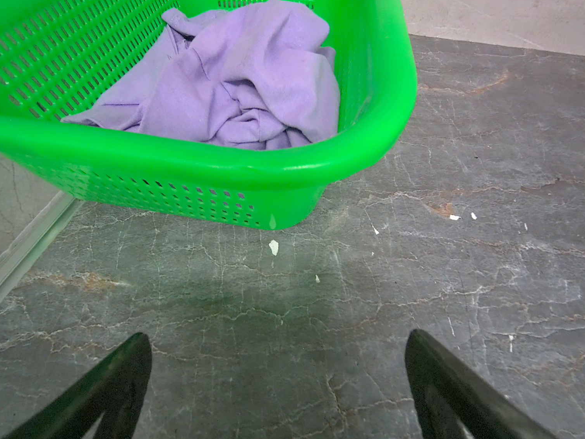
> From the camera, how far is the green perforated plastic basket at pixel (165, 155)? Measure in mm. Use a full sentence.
The green perforated plastic basket at pixel (165, 155) lies at roughly 84 millimeters from the camera.
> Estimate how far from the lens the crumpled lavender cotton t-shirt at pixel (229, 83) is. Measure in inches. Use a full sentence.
The crumpled lavender cotton t-shirt at pixel (229, 83) sits 7.3 inches from the camera.
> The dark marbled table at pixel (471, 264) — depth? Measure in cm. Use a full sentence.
From the lens, the dark marbled table at pixel (471, 264) is about 17.3 centimeters away.
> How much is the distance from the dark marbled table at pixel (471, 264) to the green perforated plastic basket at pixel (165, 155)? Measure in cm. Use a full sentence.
The segment joining the dark marbled table at pixel (471, 264) and the green perforated plastic basket at pixel (165, 155) has a length of 18.5 centimeters.
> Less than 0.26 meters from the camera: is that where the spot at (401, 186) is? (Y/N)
Y
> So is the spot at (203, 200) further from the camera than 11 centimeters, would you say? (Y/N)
Y
